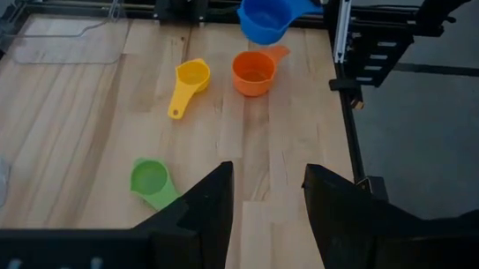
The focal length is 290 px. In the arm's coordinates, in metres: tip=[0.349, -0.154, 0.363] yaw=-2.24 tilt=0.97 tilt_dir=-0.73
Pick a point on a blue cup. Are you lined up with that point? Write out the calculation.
Blue cup: at (272, 7)
Going straight down, the gripper lands: below the picture
Gap right in the picture ≈ 0.044 m
Gap up in the picture ≈ 0.375 m
Picture right, in the arm's axes = (cos(yaw), sin(yaw)) = (cos(-2.24), sin(-2.24)) = (-0.620, -0.784)
Picture up, in the arm's axes = (-sin(yaw), cos(yaw)) = (0.784, -0.620)
Move = gap right × picture right + gap up × picture up = 0.044 × (-0.620, -0.784) + 0.375 × (0.784, -0.620) = (0.267, -0.267) m
Goal = tip + move = (0.349, -0.154) + (0.267, -0.267) = (0.616, -0.421) m
Distance to move = √(0.267² + (-0.267)²) = 0.378 m
Lined up (within 0.02 m)? 0.378 ≥ 0.02, so no
